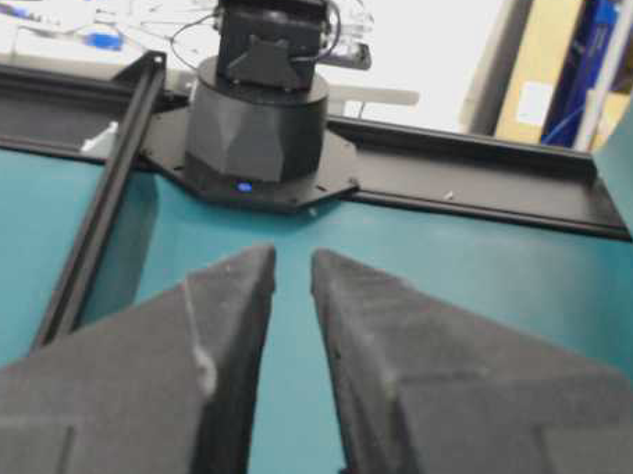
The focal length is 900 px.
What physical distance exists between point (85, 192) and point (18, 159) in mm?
81

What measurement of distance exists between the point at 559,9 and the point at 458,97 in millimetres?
396

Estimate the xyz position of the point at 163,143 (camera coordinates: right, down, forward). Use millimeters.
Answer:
(-141, -86, 832)

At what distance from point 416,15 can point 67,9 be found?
125.3 cm

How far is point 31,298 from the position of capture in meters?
0.632

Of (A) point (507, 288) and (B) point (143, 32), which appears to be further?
(B) point (143, 32)

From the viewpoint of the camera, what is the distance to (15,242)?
689mm

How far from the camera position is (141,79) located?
0.910m

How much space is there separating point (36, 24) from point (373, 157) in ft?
2.255

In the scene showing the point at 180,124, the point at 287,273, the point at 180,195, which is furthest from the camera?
the point at 180,124

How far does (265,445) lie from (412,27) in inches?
81.11

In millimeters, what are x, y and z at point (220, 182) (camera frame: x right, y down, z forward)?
(-83, -47, 783)

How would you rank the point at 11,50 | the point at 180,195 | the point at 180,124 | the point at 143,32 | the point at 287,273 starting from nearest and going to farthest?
the point at 287,273
the point at 180,195
the point at 180,124
the point at 11,50
the point at 143,32

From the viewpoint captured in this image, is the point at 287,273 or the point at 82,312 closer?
the point at 82,312

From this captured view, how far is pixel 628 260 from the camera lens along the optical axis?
831 mm

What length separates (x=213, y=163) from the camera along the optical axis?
31.26 inches

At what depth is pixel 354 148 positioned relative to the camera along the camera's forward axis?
893 mm

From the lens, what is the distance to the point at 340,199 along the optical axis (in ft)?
2.728

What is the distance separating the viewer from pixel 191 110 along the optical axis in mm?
803

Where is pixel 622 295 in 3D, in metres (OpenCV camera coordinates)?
(0.260, 0.050, 0.775)

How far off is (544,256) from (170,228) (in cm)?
33.1

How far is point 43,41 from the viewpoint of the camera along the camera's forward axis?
4.310ft

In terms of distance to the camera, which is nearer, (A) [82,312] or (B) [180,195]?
(A) [82,312]
